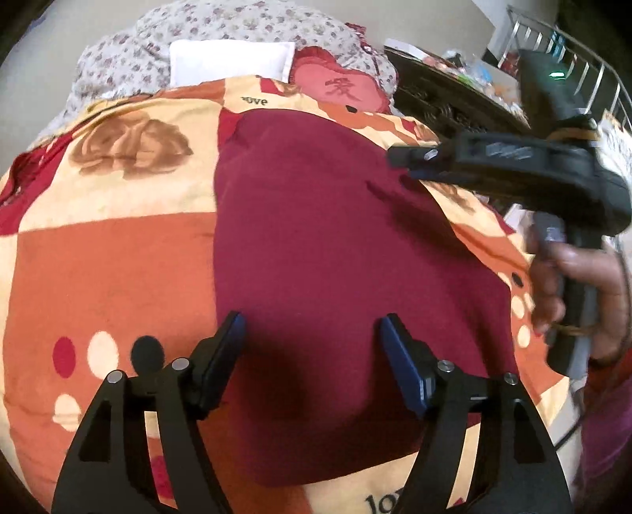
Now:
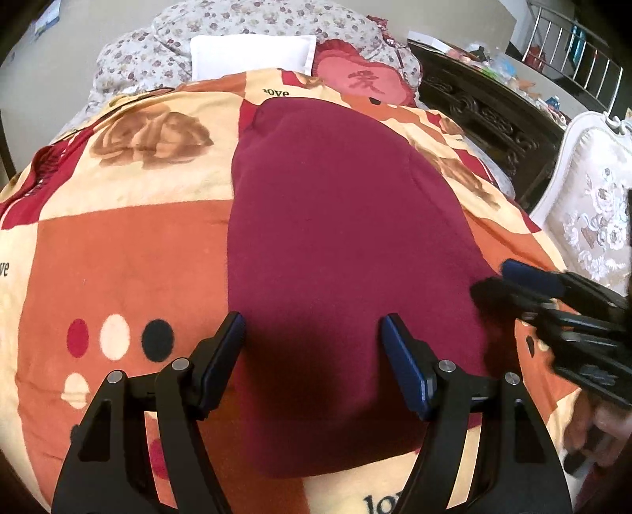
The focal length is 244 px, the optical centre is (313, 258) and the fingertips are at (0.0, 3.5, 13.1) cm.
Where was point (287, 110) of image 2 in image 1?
[269, 121]
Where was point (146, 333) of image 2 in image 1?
[134, 350]
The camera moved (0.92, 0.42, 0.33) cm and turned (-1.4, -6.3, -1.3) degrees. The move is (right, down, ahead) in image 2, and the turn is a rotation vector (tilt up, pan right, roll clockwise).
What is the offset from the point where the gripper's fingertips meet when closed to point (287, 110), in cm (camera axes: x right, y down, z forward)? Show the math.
In image 1: (269, 121)
Lens distortion: too large to triangulate
Depth by eye ~ 18.5 cm
Right of the camera ~ -2.2 cm
Down from the camera ~ -13.0 cm
Offset = (right, down, depth) - fingertips = (-2.2, -13.0, 18.5) - (0.0, 3.5, 13.1) = (-2.2, -16.5, 5.4) cm
Between the fingers? no
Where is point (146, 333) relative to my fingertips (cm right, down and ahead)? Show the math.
In image 1: (134, 350)
Lens distortion: too large to triangulate
Depth by eye ~ 13.6 cm
Right of the camera ~ -11.7 cm
Down from the camera ~ 5.2 cm
Offset = (right, down, depth) - fingertips = (-11.7, 5.2, 13.6) - (0.0, 3.5, 13.1) = (-11.7, 1.7, 0.5) cm
Between the fingers? no
